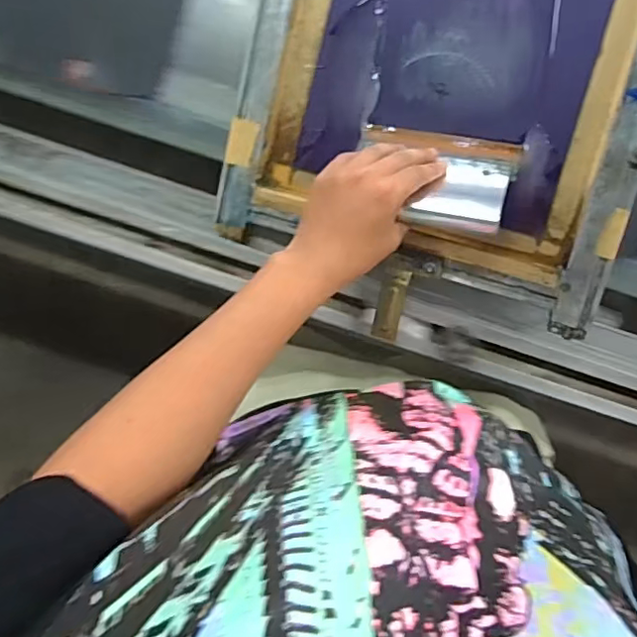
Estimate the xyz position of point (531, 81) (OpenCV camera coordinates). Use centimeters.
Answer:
(20.6, -23.1, 50.2)

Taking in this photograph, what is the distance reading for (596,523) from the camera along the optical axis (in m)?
0.375

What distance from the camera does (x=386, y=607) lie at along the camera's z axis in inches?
10.67

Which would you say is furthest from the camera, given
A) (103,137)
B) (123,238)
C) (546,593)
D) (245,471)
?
(103,137)

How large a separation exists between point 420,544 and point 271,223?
383 mm

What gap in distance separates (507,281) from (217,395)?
29.4 cm

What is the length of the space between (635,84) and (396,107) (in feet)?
0.736

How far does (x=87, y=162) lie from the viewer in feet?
2.163

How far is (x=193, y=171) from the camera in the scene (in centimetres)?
90.1

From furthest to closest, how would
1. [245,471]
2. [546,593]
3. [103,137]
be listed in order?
[103,137] > [245,471] > [546,593]

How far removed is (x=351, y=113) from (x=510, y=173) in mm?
179

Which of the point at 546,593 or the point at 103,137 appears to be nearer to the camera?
the point at 546,593

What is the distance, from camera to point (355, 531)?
30.2 cm

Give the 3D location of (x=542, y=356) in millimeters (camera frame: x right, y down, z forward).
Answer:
(242, 36, 595)

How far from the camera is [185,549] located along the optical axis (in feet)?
1.056

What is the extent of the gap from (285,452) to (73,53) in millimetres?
528

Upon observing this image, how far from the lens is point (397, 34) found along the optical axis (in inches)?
20.70

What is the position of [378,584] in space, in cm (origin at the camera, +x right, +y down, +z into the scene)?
(3.0, 11.8, 27.8)

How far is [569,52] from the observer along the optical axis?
48.5 centimetres

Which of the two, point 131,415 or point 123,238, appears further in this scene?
point 123,238

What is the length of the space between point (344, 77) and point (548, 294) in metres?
0.299

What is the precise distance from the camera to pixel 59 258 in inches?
59.07
